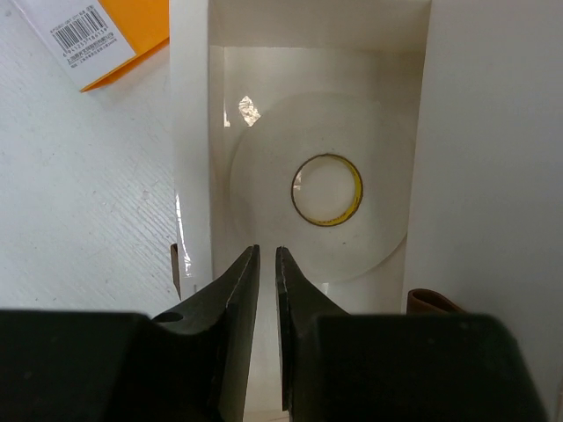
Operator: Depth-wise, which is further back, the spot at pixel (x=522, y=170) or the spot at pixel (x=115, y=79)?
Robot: Comparing how far the spot at pixel (x=522, y=170) and the spot at pixel (x=115, y=79) are from the camera, the farther is the spot at pixel (x=115, y=79).
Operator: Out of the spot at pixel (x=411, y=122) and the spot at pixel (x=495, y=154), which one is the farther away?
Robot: In this photo, of the spot at pixel (x=411, y=122) and the spot at pixel (x=495, y=154), the more distant one is the spot at pixel (x=411, y=122).
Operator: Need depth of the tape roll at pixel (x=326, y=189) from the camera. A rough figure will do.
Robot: The distance between the camera and the tape roll at pixel (x=326, y=189) comes out to 22 cm.
